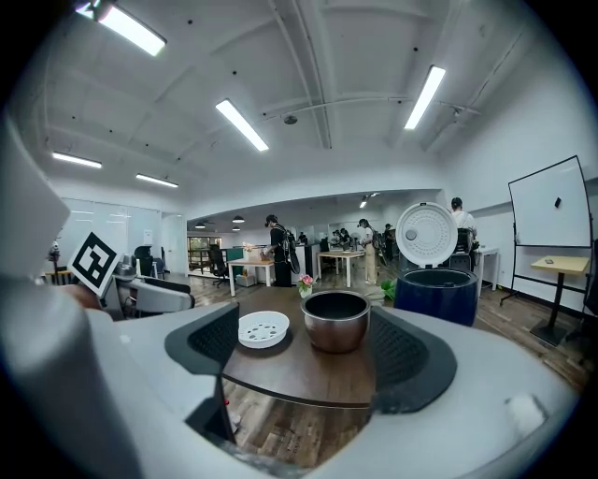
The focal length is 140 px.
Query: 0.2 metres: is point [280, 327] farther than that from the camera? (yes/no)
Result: yes
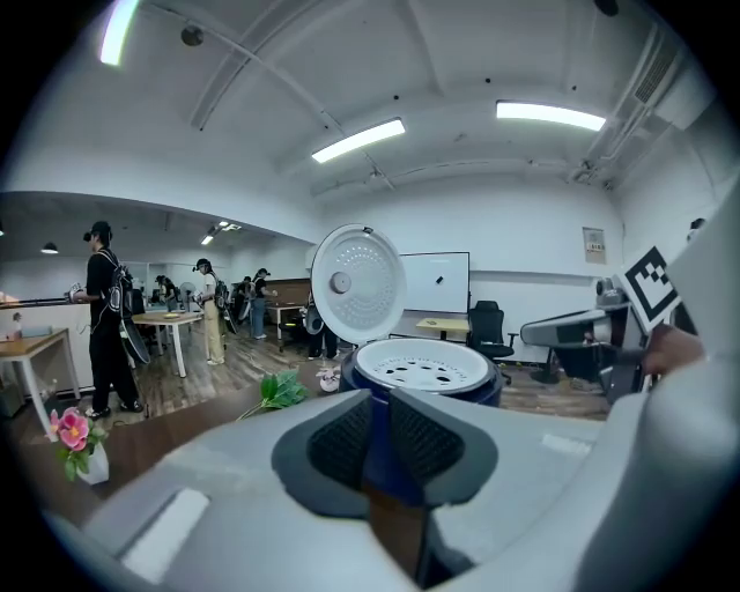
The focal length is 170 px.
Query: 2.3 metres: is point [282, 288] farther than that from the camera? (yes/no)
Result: yes
